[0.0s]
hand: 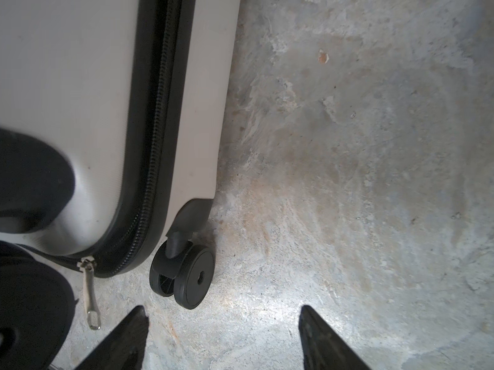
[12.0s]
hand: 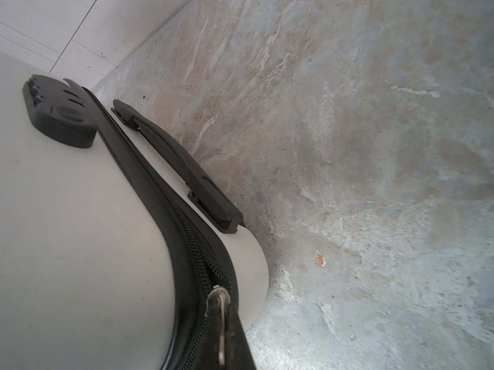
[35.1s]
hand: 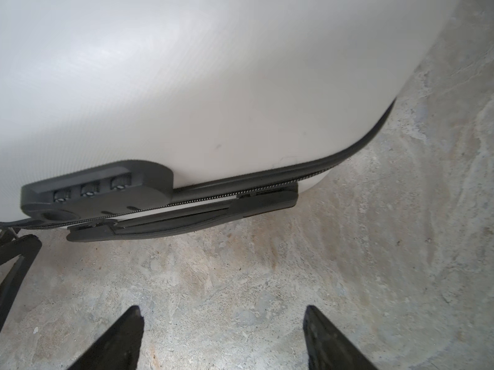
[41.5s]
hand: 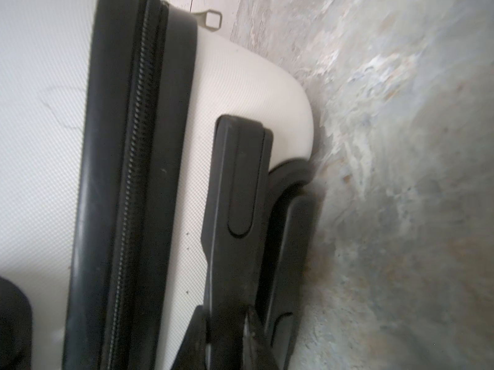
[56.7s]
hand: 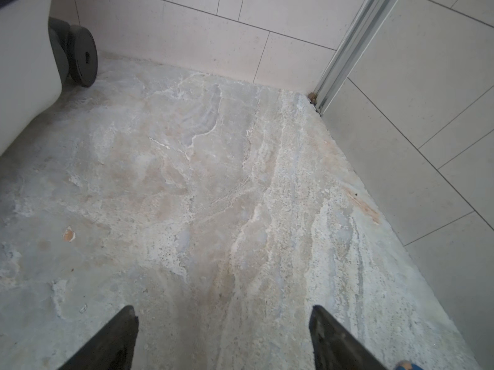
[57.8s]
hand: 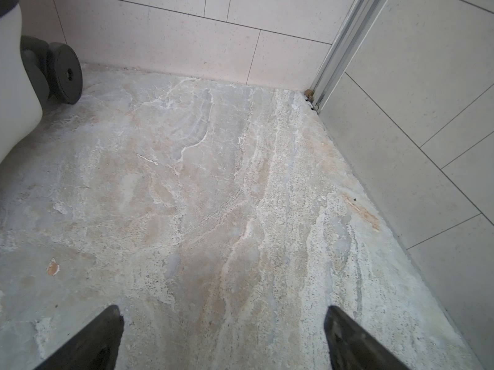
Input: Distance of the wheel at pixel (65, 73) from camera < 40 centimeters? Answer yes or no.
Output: Yes
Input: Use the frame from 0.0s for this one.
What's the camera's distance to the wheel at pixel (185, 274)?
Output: 17.2 centimeters
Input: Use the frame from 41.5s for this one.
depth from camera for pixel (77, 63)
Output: 6.9 centimeters
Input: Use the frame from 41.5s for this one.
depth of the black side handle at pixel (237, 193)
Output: 8.0 centimeters
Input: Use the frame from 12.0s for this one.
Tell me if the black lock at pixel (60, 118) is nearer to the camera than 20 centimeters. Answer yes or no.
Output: Yes
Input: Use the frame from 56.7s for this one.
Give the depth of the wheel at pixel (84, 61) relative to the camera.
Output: 23.1 centimeters
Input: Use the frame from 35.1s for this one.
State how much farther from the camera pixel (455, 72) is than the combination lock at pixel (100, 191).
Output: 16.7 centimeters
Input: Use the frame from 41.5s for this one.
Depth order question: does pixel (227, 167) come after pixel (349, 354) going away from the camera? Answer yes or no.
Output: No
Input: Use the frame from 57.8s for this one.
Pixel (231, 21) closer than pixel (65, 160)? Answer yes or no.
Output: No
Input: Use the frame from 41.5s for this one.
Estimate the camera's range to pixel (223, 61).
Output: 9.5 centimeters
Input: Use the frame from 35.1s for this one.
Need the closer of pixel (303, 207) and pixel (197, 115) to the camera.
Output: Pixel (197, 115)
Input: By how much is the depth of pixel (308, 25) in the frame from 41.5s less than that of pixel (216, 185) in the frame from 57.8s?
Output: 6.2 centimeters
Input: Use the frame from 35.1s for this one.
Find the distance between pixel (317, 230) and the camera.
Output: 22.3 centimeters
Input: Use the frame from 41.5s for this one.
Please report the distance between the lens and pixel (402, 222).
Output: 9.4 centimeters
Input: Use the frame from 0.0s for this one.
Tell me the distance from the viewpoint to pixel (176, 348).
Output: 23.6 centimeters
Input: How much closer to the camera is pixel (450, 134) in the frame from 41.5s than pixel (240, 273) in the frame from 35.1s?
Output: 13.3 centimeters
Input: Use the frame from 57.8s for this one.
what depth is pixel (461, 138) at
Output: 28.5 centimeters
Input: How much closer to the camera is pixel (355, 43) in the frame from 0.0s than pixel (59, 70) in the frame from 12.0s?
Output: 23.4 centimeters
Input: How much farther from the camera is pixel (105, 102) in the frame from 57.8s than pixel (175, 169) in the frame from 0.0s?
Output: 13.1 centimeters
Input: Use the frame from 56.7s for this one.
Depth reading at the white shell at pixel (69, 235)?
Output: 13.9 centimeters
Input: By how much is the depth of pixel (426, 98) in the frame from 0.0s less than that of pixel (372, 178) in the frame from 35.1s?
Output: 5.9 centimeters
